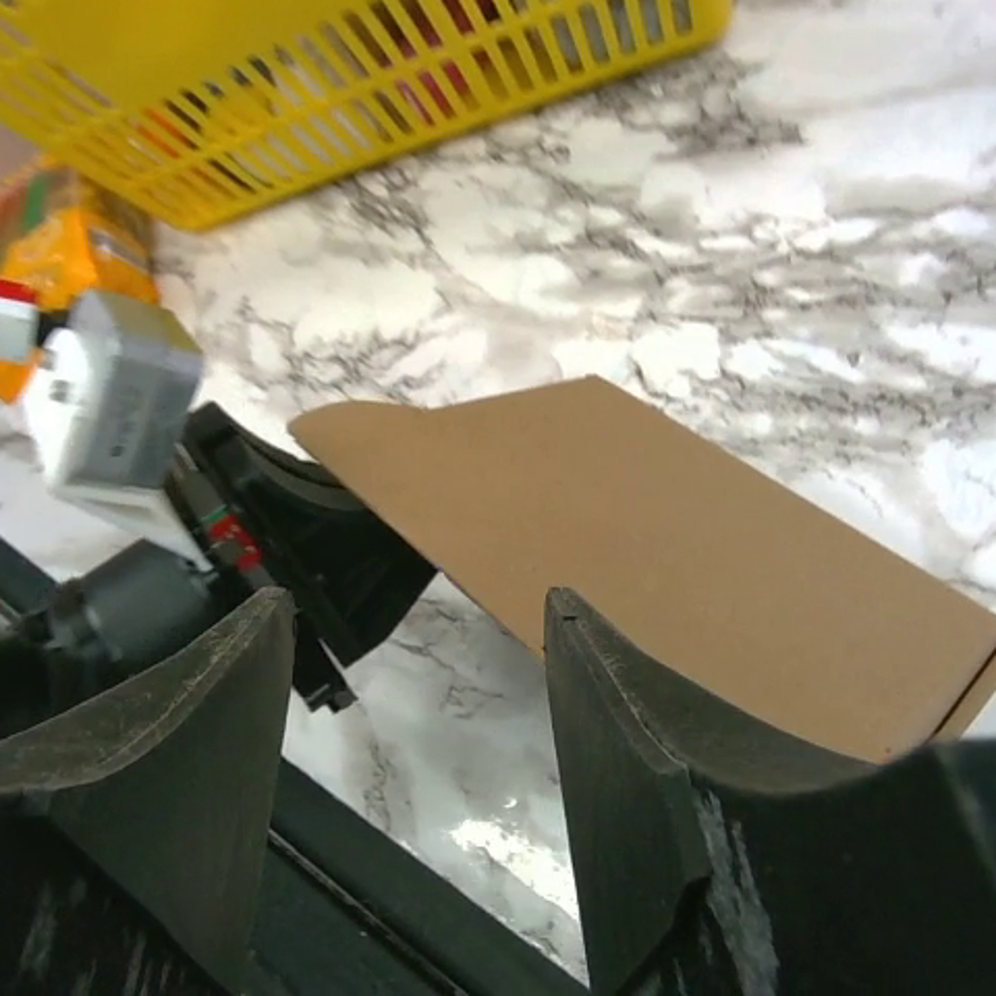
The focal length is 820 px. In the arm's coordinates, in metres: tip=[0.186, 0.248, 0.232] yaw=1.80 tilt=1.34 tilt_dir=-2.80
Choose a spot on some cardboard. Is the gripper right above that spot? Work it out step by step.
Cardboard: at (511, 467)
Spot straight below the gripper: (686, 756)
Offset right in the picture ≈ -0.023 m
Offset up in the picture ≈ 0.083 m
Picture right, in the arm's axes = (cos(yaw), sin(yaw)) = (cos(1.80), sin(1.80)) = (-0.227, 0.974)
Picture up, in the arm's axes = (-sin(yaw), cos(yaw)) = (-0.974, -0.227)
Move = offset right × picture right + offset up × picture up = -0.023 × (-0.227, 0.974) + 0.083 × (-0.974, -0.227) = (-0.076, -0.041) m
New position = tip + move = (0.186, 0.248) + (-0.076, -0.041) = (0.110, 0.207) m
Distance to move = √((-0.076)² + (-0.041)²) = 0.086 m
Lined up (within 0.02 m)? 0.086 ≥ 0.02, so no
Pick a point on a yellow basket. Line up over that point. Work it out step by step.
Yellow basket: at (206, 108)
Spot straight below the gripper: (686, 756)
Offset right in the picture ≈ -0.198 m
Offset up in the picture ≈ 0.360 m
Picture right, in the arm's axes = (cos(yaw), sin(yaw)) = (cos(1.80), sin(1.80)) = (-0.227, 0.974)
Picture up, in the arm's axes = (-sin(yaw), cos(yaw)) = (-0.974, -0.227)
Move = offset right × picture right + offset up × picture up = -0.198 × (-0.227, 0.974) + 0.360 × (-0.974, -0.227) = (-0.306, -0.275) m
New position = tip + move = (0.186, 0.248) + (-0.306, -0.275) = (-0.120, -0.027) m
Distance to move = √((-0.306)² + (-0.275)²) = 0.411 m
Already lined up (within 0.02 m)? 0.411 ≥ 0.02, so no
